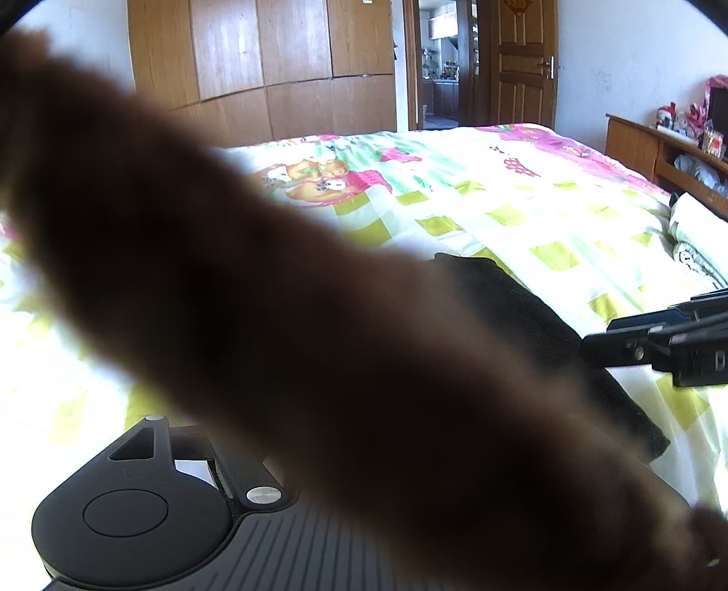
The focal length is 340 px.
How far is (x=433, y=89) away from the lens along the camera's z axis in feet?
13.10

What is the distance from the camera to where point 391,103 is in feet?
6.46

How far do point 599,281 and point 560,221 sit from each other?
0.15 meters

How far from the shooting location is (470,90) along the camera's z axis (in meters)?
3.02

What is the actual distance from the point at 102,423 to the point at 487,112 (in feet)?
11.61

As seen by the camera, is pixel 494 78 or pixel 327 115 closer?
pixel 327 115

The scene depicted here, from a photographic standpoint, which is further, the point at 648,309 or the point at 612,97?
the point at 612,97

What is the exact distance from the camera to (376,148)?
0.76 meters

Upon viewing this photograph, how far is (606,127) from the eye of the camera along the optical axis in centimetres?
157.4

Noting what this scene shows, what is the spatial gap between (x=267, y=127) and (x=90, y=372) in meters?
2.05

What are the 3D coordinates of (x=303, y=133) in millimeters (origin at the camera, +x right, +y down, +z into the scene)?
(-379, -1143, 1947)

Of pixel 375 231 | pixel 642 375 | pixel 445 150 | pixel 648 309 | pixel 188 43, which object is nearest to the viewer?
pixel 642 375

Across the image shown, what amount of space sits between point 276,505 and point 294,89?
7.331 ft

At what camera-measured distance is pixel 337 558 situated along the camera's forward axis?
1.76 inches

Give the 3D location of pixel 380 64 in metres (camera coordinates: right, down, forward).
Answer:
(0.115, -1.591, 1.768)

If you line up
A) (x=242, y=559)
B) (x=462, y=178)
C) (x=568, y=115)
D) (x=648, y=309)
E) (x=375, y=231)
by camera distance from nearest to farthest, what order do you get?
(x=242, y=559), (x=648, y=309), (x=375, y=231), (x=462, y=178), (x=568, y=115)

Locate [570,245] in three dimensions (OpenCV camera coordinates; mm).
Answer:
(261, -85, 368)

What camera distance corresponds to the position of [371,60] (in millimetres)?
1731

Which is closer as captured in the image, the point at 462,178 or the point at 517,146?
the point at 462,178

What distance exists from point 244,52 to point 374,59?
81.6 cm

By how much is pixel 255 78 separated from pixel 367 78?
706 mm

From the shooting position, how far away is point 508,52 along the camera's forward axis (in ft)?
6.74

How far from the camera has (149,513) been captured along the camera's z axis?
0.150ft
